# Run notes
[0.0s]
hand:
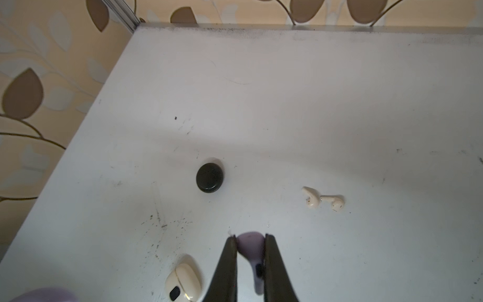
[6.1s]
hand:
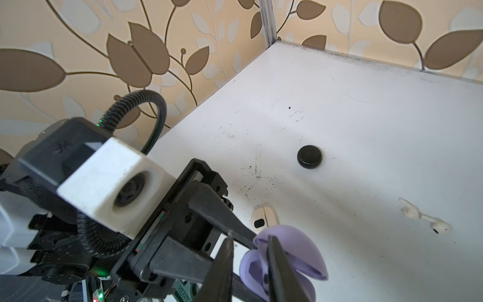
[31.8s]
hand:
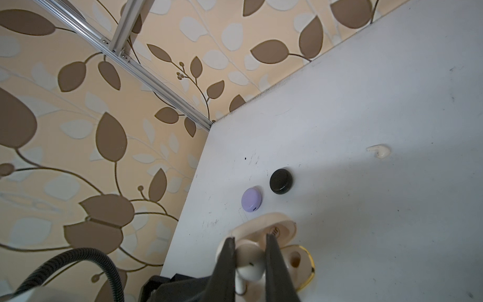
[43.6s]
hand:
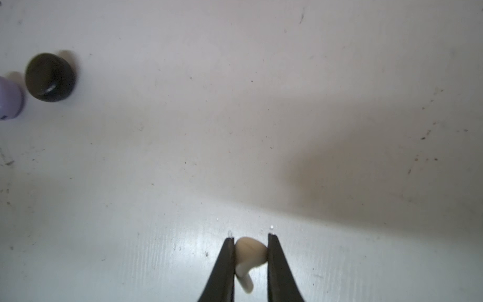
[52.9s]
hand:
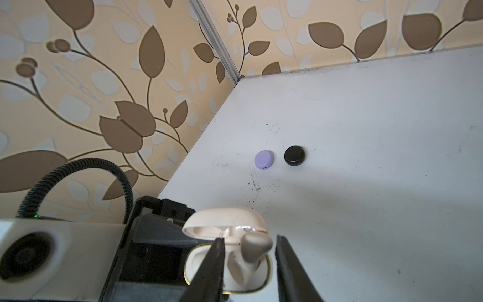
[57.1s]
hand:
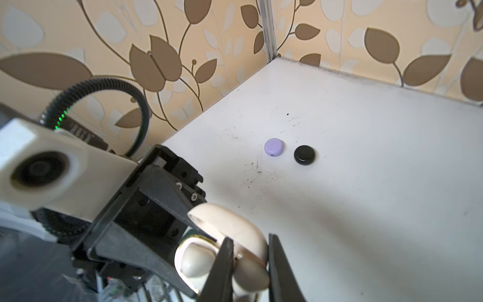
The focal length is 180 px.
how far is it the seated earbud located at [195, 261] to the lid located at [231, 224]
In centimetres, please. 2.7
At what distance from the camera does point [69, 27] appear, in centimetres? 42.2
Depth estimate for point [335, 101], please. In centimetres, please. 51.0
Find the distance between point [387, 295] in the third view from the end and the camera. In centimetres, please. 13.0
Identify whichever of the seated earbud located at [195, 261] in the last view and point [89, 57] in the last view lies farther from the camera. point [89, 57] in the last view
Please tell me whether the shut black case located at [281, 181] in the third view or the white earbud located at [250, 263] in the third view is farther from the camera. shut black case
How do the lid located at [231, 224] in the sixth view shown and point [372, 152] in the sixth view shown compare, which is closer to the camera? lid located at [231, 224] in the sixth view shown
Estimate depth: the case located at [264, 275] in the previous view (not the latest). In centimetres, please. 10.5
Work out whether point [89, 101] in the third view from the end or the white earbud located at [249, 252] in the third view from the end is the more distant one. point [89, 101] in the third view from the end
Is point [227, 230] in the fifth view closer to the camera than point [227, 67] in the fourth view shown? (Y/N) Y
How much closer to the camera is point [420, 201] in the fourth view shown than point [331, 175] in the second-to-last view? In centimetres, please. 23.1
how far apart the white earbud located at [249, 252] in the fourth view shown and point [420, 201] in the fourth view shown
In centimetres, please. 13.4
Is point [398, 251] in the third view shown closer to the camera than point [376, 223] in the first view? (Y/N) Y
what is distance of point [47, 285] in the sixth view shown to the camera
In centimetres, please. 41.0
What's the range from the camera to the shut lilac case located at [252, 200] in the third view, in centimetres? 37.9
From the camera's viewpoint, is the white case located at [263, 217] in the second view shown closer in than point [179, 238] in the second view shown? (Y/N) N
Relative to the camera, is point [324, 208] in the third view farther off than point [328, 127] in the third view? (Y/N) N
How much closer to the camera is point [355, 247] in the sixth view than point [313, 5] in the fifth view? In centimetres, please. 19.1
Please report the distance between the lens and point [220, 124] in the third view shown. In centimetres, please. 73.8
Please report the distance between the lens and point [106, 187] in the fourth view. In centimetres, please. 19.3
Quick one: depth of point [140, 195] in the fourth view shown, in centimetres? 18.3
